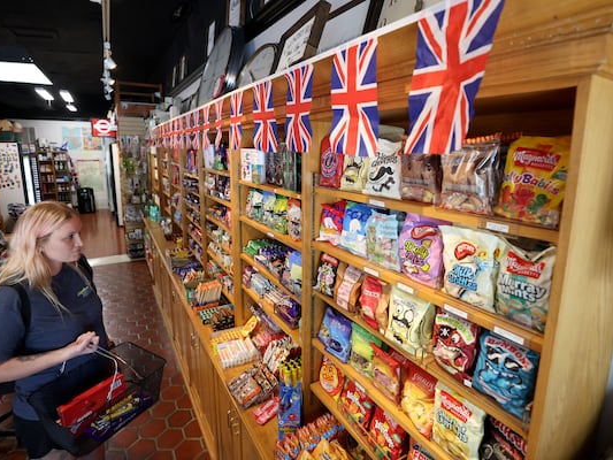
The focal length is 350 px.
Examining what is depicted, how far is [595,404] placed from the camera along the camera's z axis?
107 centimetres

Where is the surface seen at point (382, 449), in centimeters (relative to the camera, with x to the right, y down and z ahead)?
(30, 86, 139)

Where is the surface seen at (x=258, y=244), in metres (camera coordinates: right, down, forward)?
(-0.35, 0.10, 2.54)

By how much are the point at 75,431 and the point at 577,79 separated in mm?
2225

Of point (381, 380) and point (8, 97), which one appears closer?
point (381, 380)

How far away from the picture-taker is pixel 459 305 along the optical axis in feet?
3.40

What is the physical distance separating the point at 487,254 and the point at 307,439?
1217mm

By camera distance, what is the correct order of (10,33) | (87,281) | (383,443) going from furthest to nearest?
1. (10,33)
2. (87,281)
3. (383,443)

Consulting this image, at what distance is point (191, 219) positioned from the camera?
173 inches

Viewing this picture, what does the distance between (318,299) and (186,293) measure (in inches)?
81.8

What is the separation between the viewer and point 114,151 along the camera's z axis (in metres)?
11.5

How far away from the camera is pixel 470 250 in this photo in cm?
103

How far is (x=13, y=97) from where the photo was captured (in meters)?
10.6

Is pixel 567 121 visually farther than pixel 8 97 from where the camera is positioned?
No

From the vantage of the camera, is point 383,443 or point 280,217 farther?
point 280,217

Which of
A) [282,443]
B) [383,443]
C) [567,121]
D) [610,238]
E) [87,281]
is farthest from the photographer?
[87,281]

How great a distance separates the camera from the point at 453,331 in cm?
110

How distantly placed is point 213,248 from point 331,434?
232 cm

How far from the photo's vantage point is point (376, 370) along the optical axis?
1.42 m

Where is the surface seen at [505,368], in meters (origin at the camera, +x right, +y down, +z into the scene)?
(0.53, 0.37, 0.96)

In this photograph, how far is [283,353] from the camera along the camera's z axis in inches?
85.8

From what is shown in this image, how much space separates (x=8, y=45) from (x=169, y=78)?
102 inches

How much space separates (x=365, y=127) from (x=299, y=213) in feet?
2.67
